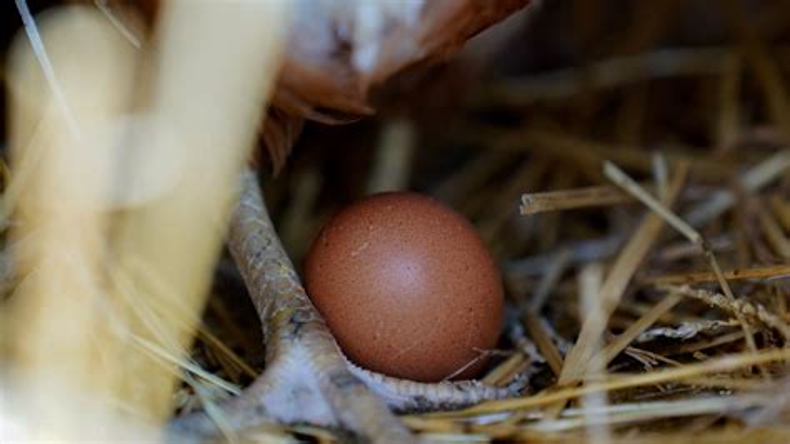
What is the distance between the brown egg at (407, 287) and the surface at (240, 216), measured point to point?
A: 1 cm
B: 3 cm
C: 9 cm
D: 5 cm

D: 5 cm

So how far away from us is the surface at (69, 60) in this picture?
A: 38 cm
B: 23 cm
C: 14 cm

A: 38 cm

How far does the brown egg at (407, 287) lie from the point of view of this shot?
A: 34 cm
B: 67 cm

A: 34 cm

